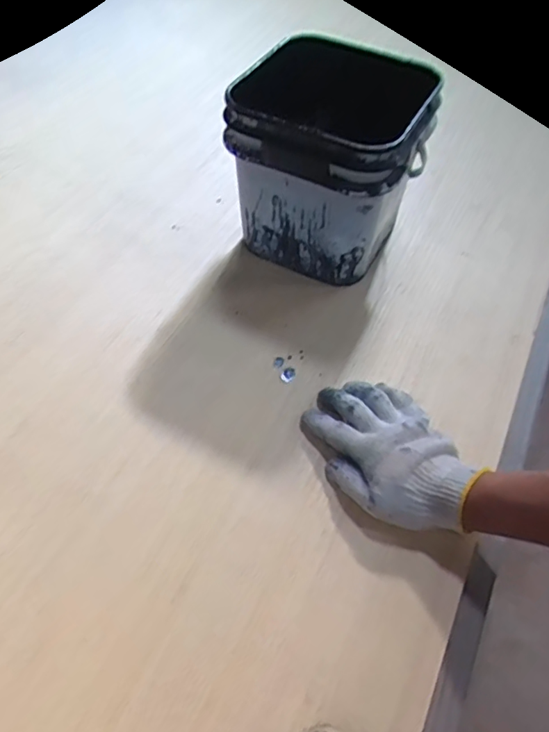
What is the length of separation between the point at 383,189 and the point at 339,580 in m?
0.385

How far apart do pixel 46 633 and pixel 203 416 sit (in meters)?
0.239

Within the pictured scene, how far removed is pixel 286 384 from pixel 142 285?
0.238 m

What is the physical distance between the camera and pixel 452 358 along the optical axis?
2.103ft

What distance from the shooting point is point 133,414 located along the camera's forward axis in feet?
1.888

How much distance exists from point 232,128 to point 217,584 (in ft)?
1.514

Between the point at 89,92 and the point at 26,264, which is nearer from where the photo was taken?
the point at 26,264

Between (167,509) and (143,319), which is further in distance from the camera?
(143,319)

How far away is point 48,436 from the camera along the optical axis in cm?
55.4

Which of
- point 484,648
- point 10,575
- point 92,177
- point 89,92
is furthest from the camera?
point 484,648

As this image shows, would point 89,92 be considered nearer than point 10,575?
No

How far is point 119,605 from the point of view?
1.532 feet

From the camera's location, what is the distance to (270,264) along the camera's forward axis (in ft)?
2.315

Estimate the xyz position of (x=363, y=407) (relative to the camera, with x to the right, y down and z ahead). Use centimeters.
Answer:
(8.9, 4.2, 54.6)

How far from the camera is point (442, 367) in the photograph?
63.3 centimetres

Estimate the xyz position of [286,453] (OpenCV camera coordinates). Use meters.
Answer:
(0.013, 0.091, 0.557)

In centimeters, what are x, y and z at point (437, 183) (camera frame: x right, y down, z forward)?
(24.6, -27.5, 81.5)

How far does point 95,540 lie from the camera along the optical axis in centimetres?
49.8

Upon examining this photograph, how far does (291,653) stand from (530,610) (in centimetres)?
112.0

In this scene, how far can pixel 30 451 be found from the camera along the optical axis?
1.781ft

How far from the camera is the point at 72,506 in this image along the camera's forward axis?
0.514m

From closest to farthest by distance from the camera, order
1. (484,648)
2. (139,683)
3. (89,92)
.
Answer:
(139,683)
(89,92)
(484,648)

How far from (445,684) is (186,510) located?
268mm
